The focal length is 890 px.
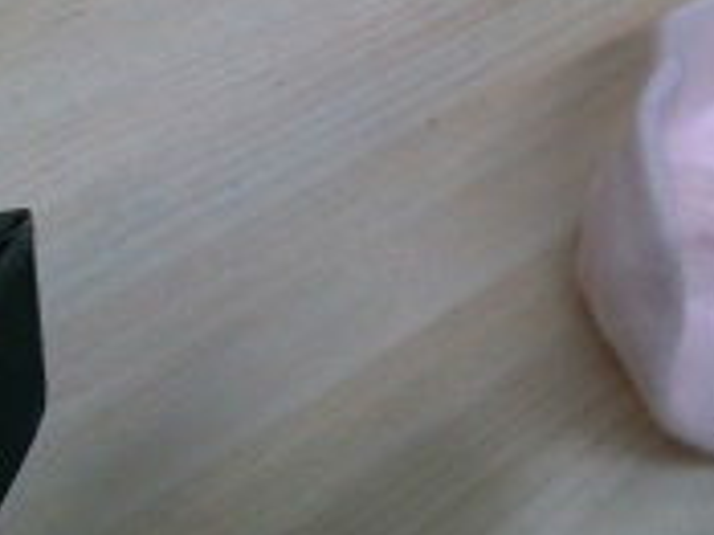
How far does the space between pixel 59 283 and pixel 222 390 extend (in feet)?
0.093

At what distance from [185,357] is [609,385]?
0.063 m

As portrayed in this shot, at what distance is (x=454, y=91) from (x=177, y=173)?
48 millimetres

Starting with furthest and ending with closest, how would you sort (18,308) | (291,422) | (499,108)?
(499,108), (291,422), (18,308)

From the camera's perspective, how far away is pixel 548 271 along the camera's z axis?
141 millimetres

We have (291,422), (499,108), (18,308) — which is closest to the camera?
(18,308)

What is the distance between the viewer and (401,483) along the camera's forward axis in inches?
4.95

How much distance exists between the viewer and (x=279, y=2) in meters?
0.149

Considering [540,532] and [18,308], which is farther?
[540,532]

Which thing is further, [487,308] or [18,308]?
[487,308]

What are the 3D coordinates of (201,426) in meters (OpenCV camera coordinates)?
(-0.022, 0.022, 0.124)

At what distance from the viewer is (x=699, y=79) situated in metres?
0.148

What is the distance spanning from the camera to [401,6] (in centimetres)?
15.3

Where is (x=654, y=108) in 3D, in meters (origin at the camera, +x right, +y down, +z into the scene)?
(0.046, -0.025, 0.140)

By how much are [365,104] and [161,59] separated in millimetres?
34

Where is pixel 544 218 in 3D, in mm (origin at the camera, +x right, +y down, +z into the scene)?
(30, -8, 144)

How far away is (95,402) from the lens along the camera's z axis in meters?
0.122

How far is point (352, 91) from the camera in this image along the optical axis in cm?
14.5

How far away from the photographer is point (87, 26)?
0.141m

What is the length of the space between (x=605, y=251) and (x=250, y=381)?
0.188 feet

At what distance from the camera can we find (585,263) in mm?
140
